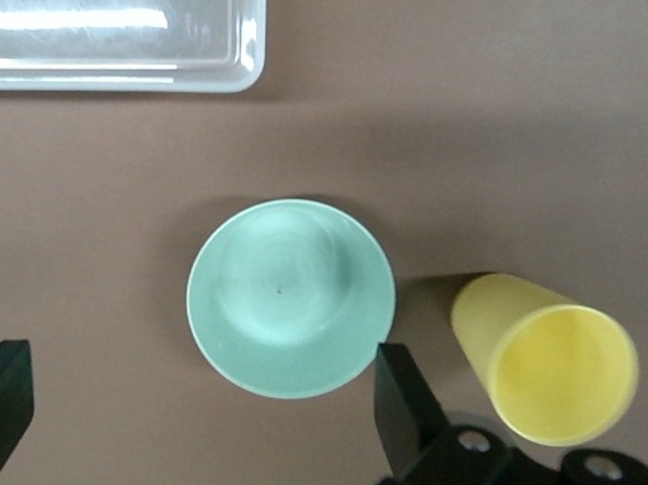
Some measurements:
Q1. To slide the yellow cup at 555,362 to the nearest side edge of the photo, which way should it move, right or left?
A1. right

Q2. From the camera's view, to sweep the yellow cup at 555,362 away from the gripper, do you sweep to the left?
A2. no

